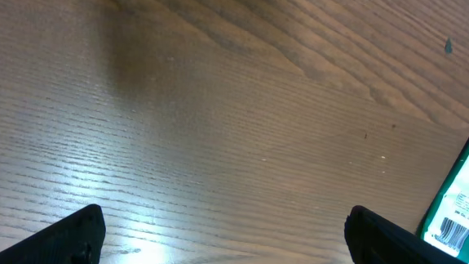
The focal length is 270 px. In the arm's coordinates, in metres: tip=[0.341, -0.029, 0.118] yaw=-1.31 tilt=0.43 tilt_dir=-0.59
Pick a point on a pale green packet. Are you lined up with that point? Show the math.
Pale green packet: at (452, 227)
Where the gripper would land: (170, 140)
Gap right in the picture ≈ 0.333 m
Gap up in the picture ≈ -0.127 m
Picture right, in the arm's axes = (cos(yaw), sin(yaw)) = (cos(-1.31), sin(-1.31)) = (0.258, -0.966)
Picture up, in the arm's axes = (-sin(yaw), cos(yaw)) = (0.966, 0.258)
Move = gap right × picture right + gap up × picture up = 0.333 × (0.258, -0.966) + (-0.127) × (0.966, 0.258) = (-0.037, -0.354) m
Goal = tip + move = (0.341, -0.029) + (-0.037, -0.354) = (0.304, -0.383) m
Distance to move = √((-0.037)² + (-0.354)²) = 0.356 m
Lined up (within 0.02 m)? 0.356 ≥ 0.02, so no
